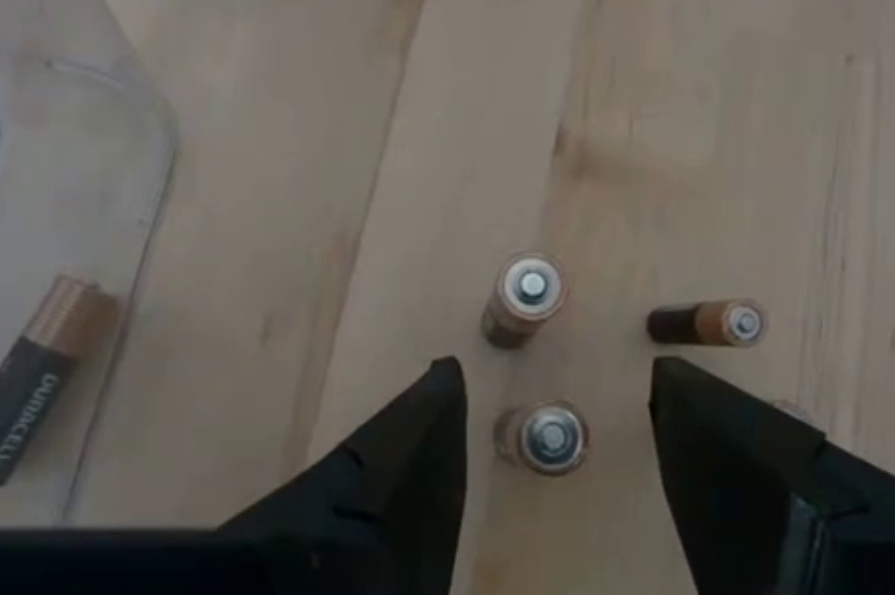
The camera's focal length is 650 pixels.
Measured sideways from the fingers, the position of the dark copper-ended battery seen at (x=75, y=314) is 4.3 inches left.
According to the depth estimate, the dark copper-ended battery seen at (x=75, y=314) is 6.1 inches from the camera.
